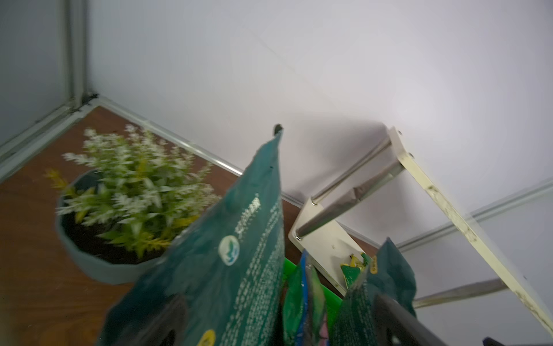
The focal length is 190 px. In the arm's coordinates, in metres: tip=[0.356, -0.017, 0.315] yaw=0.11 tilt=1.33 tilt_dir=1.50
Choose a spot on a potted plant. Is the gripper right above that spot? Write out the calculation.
Potted plant: pixel (120, 195)
Spot straight below the gripper: (230, 318)
Gap right in the image ≈ -0.101 m
Gap up in the image ≈ 0.094 m
Image right, in the arm's axes = (cos(yaw), sin(yaw)) = (cos(0.11), sin(0.11)) = (0.994, 0.110)
Image up, in the arm's axes = (-sin(yaw), cos(yaw)) = (-0.110, 0.994)
Move = gap right × image right + gap up × image up = -0.101 × (0.994, 0.110) + 0.094 × (-0.110, 0.994) = (-0.111, 0.082) m
New position = tip + move = (0.356, -0.017) + (-0.111, 0.082) = (0.245, 0.065) m
Length of the move = √((-0.111)² + 0.082²) = 0.138 m
Lined up (within 0.02 m)? 0.138 ≥ 0.02, so no
